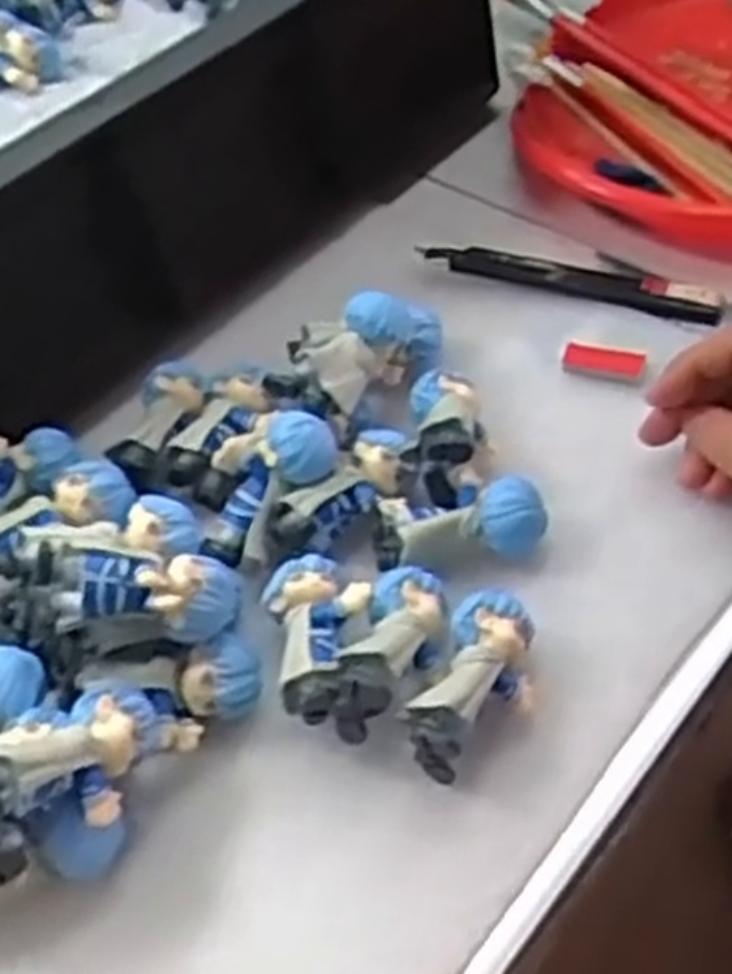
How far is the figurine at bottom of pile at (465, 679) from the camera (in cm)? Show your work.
Endpoints: (522, 604), (429, 776)
Actual span ≈ 6.4 cm
Span in the image = sqrt((522 - 429)^2 + (776 - 604)^2) = 196 px
Focal length ≈ 1240 px
Distance = focal length * actual span / span in the image = 1240 * 6.4 / 196 = 40.5 cm
